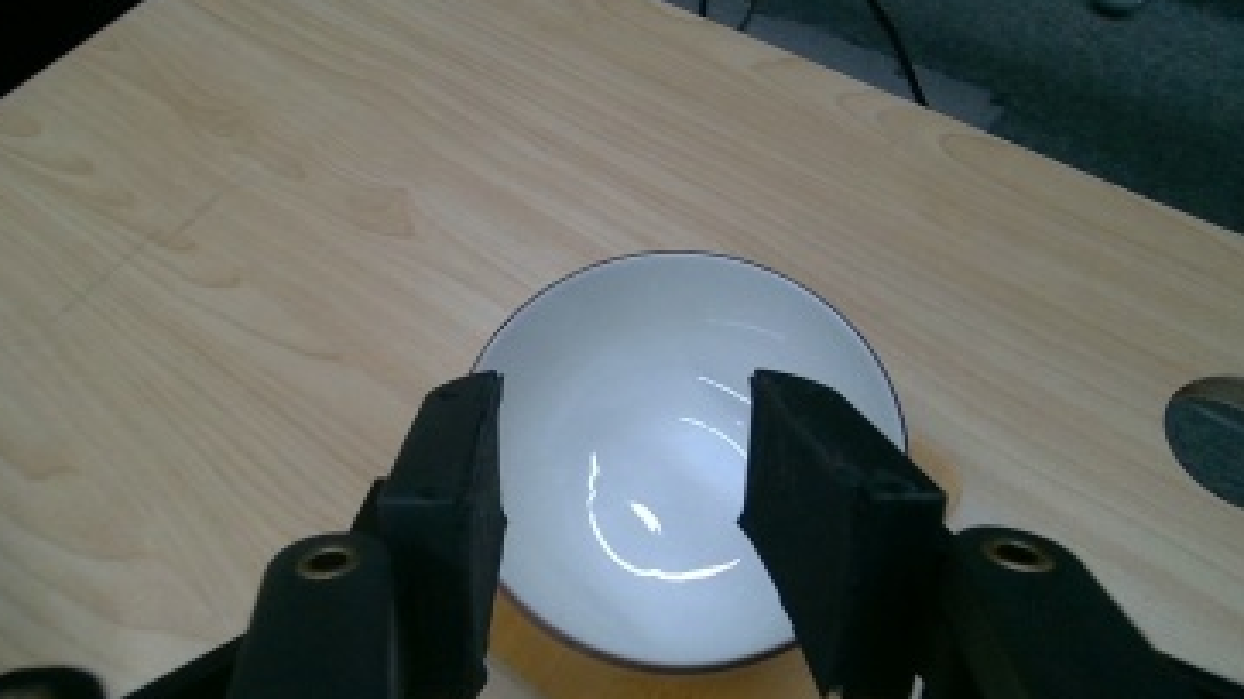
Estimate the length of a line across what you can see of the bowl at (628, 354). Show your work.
Actual size ≈ 11.3 cm
Edges: (558, 631), (766, 272)
Apparent size = √((766 - 558)² + (631 - 272)²) = 415 px
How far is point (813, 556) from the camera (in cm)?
8.2
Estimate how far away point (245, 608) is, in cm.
25.0
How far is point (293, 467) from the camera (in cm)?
27.3
